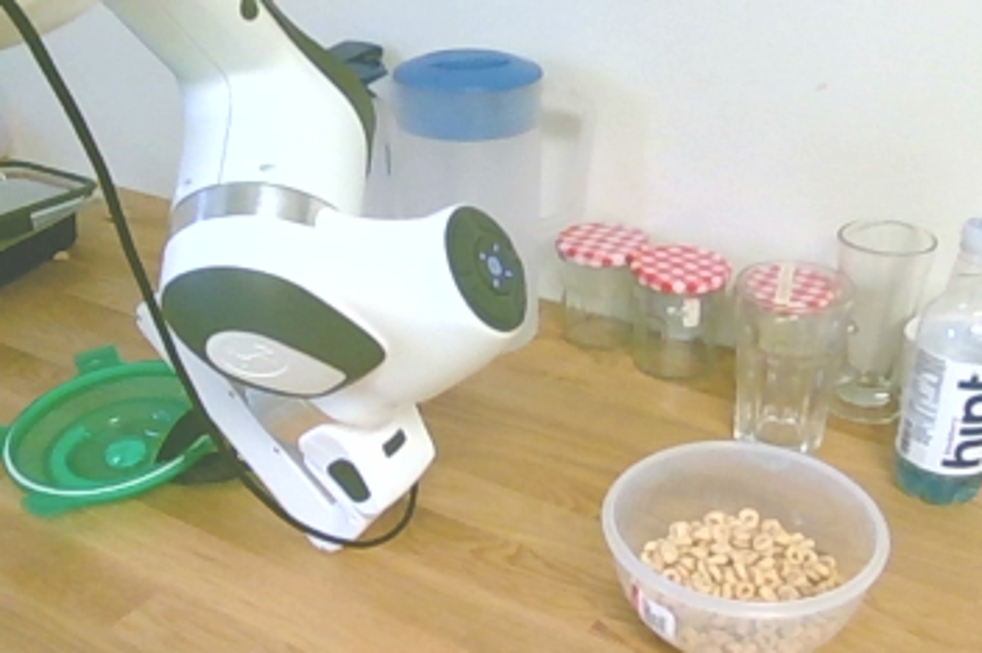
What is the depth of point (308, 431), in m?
0.617
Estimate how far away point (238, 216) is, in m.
0.499
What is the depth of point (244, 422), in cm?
67.8
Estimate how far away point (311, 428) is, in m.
0.614
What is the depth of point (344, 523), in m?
0.676
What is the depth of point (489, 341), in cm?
54.9
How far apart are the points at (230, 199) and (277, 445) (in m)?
0.210
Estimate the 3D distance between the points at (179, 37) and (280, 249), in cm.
11.0
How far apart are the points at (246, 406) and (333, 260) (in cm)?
19.6
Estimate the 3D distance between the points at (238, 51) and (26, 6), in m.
0.177
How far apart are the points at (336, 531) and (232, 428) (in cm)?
9.3
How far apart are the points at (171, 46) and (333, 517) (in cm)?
30.2
